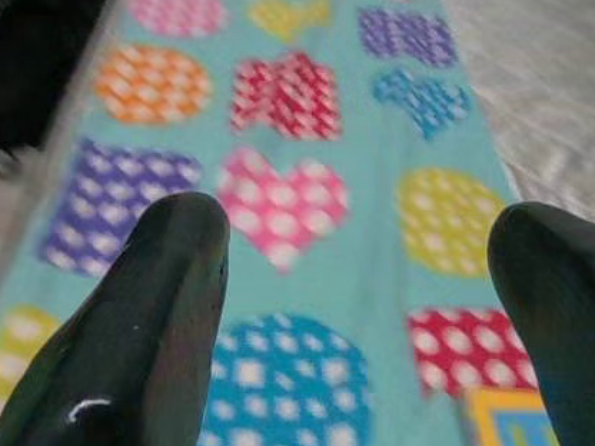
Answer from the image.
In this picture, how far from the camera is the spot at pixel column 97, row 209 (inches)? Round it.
19

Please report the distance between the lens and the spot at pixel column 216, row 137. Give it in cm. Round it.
58

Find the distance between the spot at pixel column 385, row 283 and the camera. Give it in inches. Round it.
19

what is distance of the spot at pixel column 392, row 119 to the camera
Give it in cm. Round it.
64

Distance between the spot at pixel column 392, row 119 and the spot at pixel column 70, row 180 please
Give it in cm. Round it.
34

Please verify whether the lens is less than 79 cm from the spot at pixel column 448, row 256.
yes

